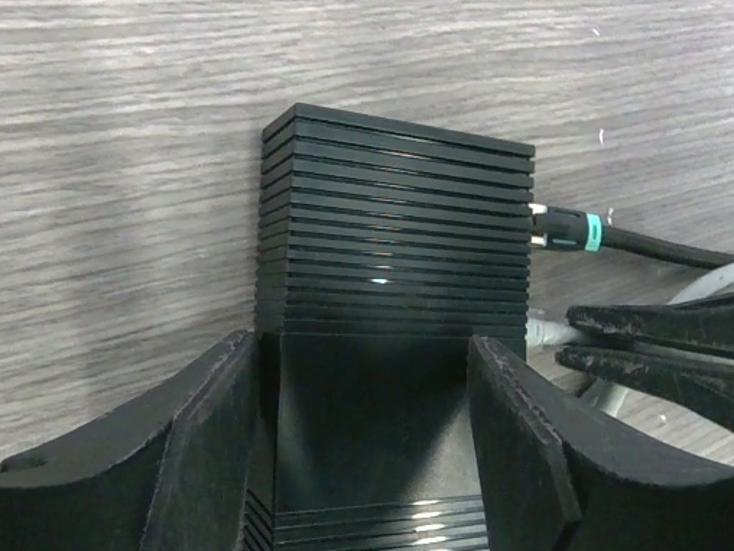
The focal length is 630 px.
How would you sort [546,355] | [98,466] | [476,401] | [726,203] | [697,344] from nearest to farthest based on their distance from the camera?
[98,466]
[476,401]
[697,344]
[546,355]
[726,203]

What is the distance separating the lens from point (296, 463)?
0.443ft

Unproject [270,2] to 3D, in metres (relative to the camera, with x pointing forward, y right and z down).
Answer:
(0.162, -0.025, -0.071)

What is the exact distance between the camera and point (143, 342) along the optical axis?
147 millimetres

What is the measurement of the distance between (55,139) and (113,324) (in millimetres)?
44

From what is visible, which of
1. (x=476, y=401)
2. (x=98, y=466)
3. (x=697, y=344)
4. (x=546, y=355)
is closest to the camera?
(x=98, y=466)

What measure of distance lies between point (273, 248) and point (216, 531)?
0.210 ft

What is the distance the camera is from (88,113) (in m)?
0.144

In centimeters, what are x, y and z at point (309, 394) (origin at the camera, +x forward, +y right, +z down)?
(13.6, -1.2, 2.6)

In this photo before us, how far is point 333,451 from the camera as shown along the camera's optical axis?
13.8cm

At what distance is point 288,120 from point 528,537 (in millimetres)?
99

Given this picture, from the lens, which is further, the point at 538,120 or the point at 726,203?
the point at 726,203

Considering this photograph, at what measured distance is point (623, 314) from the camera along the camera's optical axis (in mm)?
171

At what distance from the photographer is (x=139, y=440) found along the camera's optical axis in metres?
0.082

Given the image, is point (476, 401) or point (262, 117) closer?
point (476, 401)

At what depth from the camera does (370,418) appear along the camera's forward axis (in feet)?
0.464

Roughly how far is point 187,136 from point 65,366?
61mm

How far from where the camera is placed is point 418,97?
180 mm

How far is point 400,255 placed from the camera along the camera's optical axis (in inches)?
5.73

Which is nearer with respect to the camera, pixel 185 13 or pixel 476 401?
pixel 476 401

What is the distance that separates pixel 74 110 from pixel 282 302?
6.5 centimetres

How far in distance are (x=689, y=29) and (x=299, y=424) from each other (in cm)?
20.4

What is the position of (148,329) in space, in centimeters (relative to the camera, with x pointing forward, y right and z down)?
(14.8, -5.2, 1.3)
